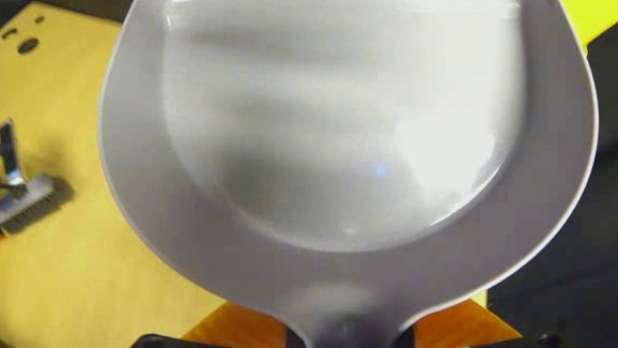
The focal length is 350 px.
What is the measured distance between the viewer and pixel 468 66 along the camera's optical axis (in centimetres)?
15.4

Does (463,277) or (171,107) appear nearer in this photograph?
(463,277)

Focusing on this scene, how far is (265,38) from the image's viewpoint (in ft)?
0.537

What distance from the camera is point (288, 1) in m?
0.149

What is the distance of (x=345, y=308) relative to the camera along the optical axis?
12.6 centimetres

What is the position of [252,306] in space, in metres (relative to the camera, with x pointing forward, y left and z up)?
(0.120, 0.022, -0.058)

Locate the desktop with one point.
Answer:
(65, 258)

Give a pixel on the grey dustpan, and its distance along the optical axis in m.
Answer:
(343, 130), 0.172 m

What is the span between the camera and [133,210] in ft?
0.437

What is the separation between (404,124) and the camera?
0.547 ft

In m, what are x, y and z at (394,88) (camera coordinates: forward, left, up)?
(0.163, -0.043, 0.048)

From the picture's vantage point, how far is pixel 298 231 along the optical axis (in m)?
0.176

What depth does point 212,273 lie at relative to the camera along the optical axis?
134 millimetres

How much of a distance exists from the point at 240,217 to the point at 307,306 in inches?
2.76

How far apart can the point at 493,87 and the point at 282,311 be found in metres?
0.156

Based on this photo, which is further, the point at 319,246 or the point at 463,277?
the point at 319,246

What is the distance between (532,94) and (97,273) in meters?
0.478

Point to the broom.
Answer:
(28, 199)

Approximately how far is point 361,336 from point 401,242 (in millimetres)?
69

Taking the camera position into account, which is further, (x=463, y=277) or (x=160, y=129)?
(x=160, y=129)
